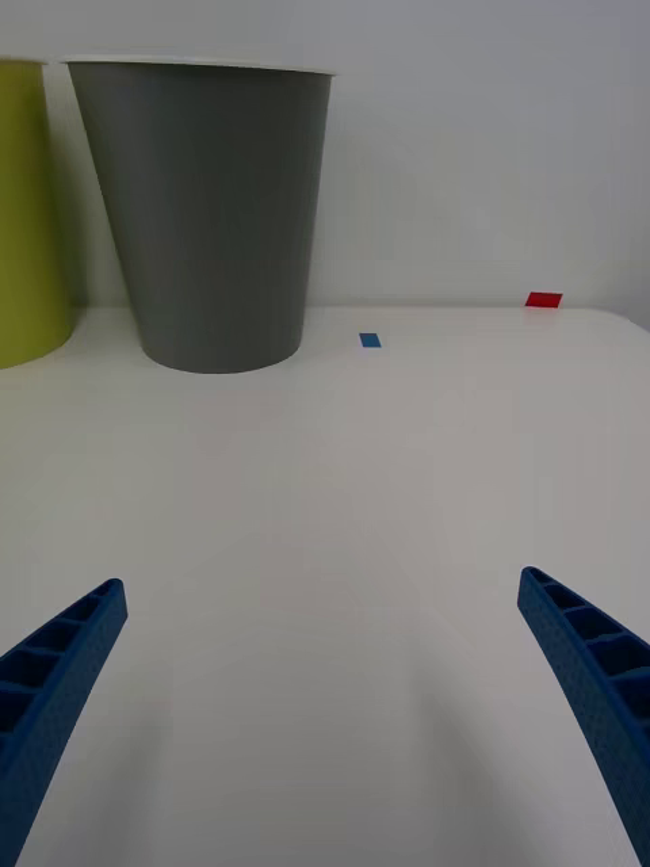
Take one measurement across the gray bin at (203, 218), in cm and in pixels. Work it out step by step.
True size ≈ 22.8 cm
Edges: (185, 370), (198, 64)
Apparent size = √((198 − 185)² + (370 − 64)²) = 306 px
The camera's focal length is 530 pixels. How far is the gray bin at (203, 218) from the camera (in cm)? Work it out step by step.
Depth = focal length × true size ÷ apparent size = 530 × 22.8 ÷ 306 = 39.5 cm
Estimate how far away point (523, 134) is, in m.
0.56
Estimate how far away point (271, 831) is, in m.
0.18
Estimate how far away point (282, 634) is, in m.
0.25
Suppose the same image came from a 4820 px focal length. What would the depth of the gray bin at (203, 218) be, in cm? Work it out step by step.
Depth = focal length × true size ÷ apparent size = 4820 × 22.8 ÷ 306 = 359.1 cm
